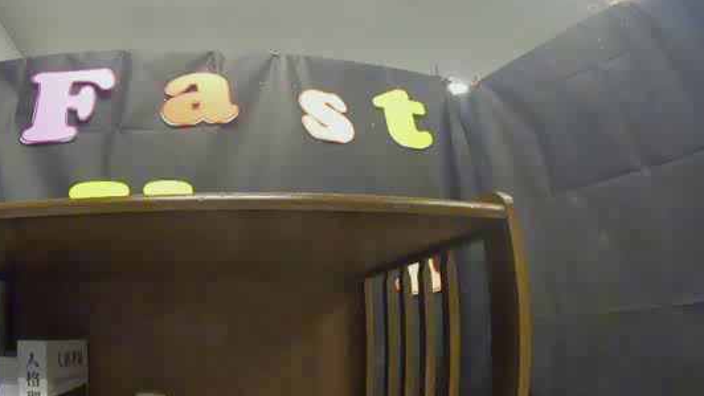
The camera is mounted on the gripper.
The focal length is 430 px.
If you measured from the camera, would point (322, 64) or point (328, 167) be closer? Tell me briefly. Point (328, 167) sits closer.
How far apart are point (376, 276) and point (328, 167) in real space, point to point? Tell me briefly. ~64.9cm
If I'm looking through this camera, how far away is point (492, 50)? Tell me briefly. It's 242.8cm away.
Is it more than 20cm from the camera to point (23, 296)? yes
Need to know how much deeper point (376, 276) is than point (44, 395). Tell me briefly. 30.7cm behind.
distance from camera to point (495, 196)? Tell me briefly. 37.5cm, roughly.
